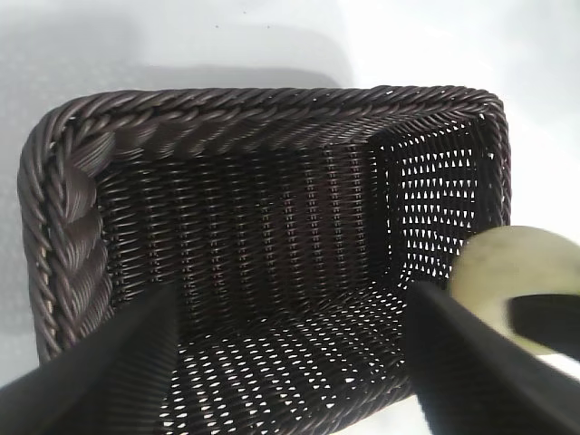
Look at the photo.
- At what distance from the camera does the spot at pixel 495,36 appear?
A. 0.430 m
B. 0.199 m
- A. 0.430 m
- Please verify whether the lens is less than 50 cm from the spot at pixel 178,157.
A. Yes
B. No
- A. Yes
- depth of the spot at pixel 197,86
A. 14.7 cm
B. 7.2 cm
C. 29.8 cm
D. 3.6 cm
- C. 29.8 cm
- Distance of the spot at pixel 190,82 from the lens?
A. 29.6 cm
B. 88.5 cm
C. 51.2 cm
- A. 29.6 cm
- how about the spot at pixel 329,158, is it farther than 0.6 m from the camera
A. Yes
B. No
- B. No
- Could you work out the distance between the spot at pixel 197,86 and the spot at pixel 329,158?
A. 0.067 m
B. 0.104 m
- B. 0.104 m
